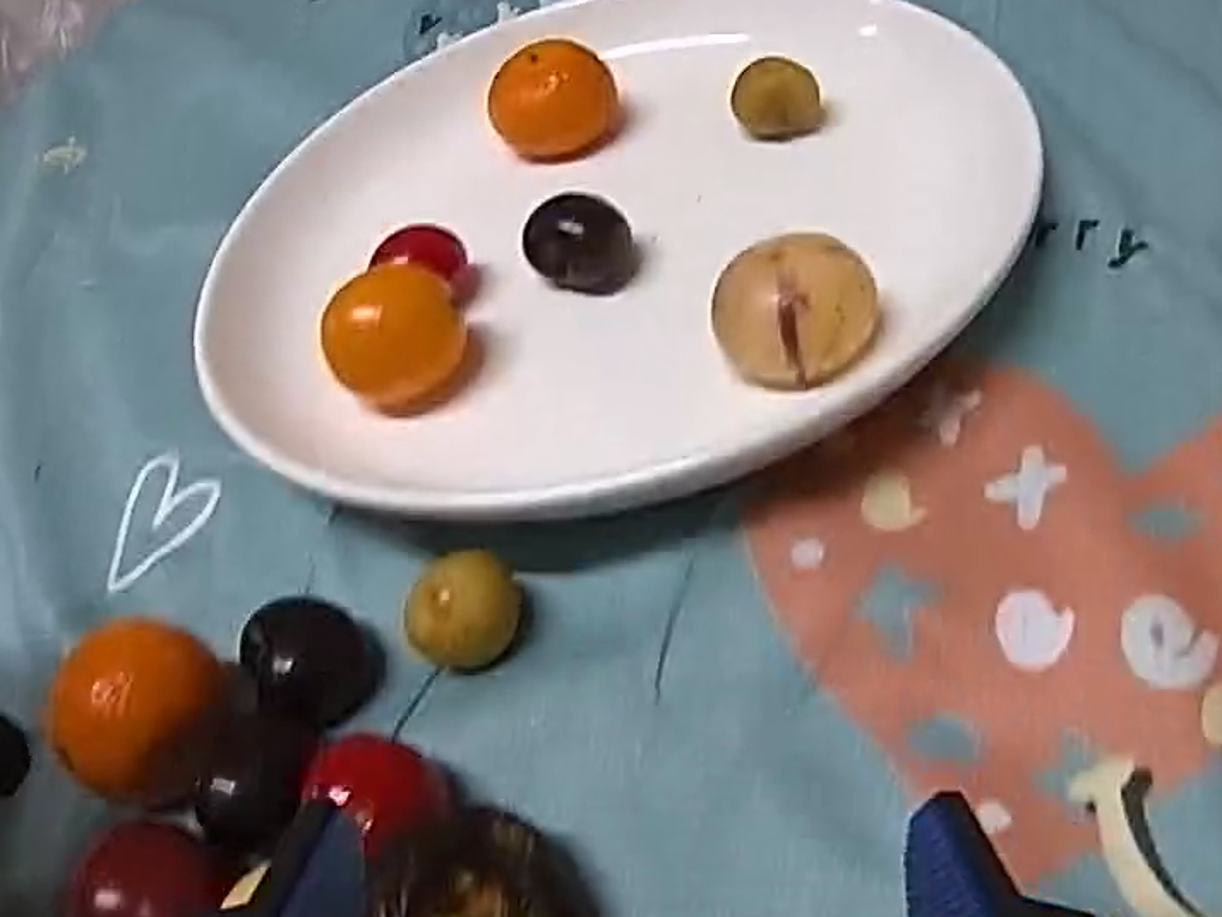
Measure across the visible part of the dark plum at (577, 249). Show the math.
Actual size ≈ 2.9 cm
Endpoints: (545, 281), (618, 209)
Size in pixels = √((618 - 545)² + (281 - 209)²) = 103 px
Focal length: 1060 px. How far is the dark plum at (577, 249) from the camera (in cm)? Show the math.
Distance = focal length · actual size / size in pixels = 1060 · 2.9 / 103 = 29.8 cm
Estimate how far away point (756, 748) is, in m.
0.210
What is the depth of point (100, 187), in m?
0.461
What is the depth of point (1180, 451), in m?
0.218
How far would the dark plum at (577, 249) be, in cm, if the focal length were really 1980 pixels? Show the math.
Distance = focal length · actual size / size in pixels = 1980 · 2.9 / 103 = 55.7 cm
